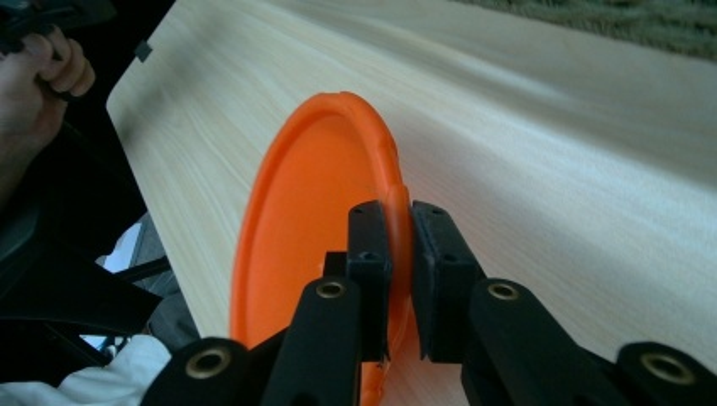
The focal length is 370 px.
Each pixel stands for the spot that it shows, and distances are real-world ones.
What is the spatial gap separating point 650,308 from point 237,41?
0.351 m

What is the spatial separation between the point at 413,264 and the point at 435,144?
4.13 inches

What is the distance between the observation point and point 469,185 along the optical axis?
165 millimetres

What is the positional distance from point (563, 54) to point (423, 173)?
3.15 inches

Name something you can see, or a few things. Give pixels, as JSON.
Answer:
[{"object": "orange plate", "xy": [313, 210]}]

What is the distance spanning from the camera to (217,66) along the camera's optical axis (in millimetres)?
341

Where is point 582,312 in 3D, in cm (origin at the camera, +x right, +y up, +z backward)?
(7.8, -3.8, -12.6)

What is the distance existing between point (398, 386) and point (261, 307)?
85 millimetres

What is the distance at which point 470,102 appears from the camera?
0.179m

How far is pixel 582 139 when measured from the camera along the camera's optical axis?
5.72 inches

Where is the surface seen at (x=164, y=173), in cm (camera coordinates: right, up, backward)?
(-17.0, 2.6, -32.3)

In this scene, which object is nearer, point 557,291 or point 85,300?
point 557,291

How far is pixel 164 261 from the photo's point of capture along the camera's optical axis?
4.467 feet

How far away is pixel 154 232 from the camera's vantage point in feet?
5.364

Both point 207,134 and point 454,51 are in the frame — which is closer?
point 454,51

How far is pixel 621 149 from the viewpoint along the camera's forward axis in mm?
136

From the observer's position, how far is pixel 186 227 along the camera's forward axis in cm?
27.4

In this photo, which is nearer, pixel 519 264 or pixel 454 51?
pixel 519 264
